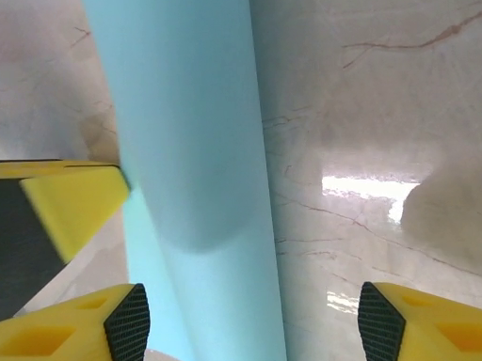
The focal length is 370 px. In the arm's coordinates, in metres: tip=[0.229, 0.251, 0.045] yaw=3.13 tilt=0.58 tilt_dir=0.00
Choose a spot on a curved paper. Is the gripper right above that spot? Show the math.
Curved paper: pixel (186, 123)
Spot straight below the gripper: (313, 227)
Offset right in the image ≈ -0.029 m
Offset up in the image ≈ 0.038 m
Image right, in the arm's axes = (cos(yaw), sin(yaw)) = (cos(3.13), sin(3.13)) = (-1.000, 0.012)
Image up, in the arm's axes = (-sin(yaw), cos(yaw)) = (-0.012, -1.000)
Move = offset right × image right + offset up × image up = -0.029 × (-1.000, 0.012) + 0.038 × (-0.012, -1.000) = (0.029, -0.038) m
New position = tip + move = (0.229, 0.251) + (0.029, -0.038) = (0.258, 0.213) m
Length of the move = √(0.029² + (-0.038)²) = 0.048 m
Lined up (within 0.02 m)? 0.048 ≥ 0.02, so no
